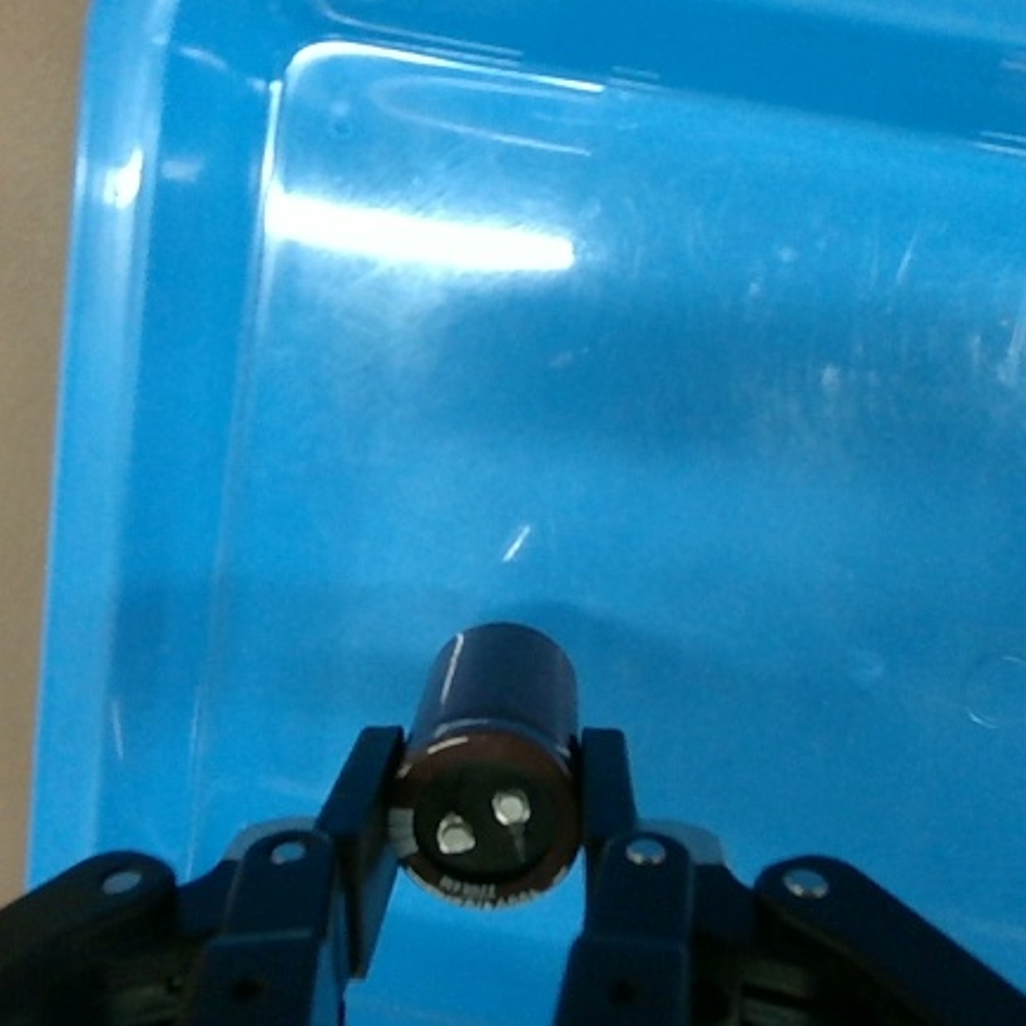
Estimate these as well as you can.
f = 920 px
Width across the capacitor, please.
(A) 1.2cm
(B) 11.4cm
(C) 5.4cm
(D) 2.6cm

D

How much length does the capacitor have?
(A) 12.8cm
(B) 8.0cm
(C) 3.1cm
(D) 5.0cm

D

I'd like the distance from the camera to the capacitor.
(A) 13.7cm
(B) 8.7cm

A

